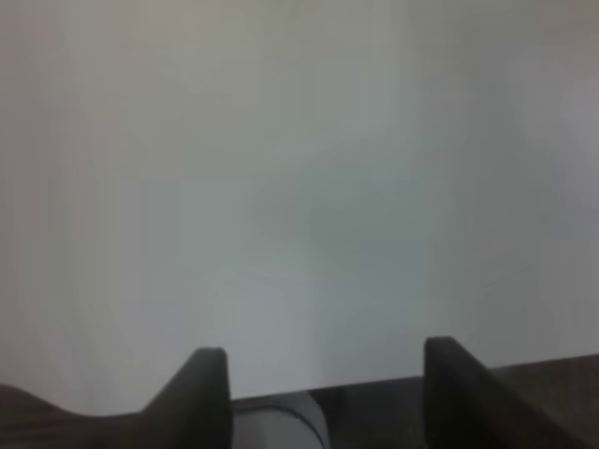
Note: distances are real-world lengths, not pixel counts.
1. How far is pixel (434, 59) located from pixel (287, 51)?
approximately 7.1 cm
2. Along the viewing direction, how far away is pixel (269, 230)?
approximately 28.3 cm
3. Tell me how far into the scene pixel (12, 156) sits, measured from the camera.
approximately 28.9 cm
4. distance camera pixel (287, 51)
approximately 28.0 cm
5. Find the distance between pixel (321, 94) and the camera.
approximately 28.0 cm
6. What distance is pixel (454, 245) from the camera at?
approximately 28.3 cm
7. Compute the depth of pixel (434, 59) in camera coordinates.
approximately 27.6 cm
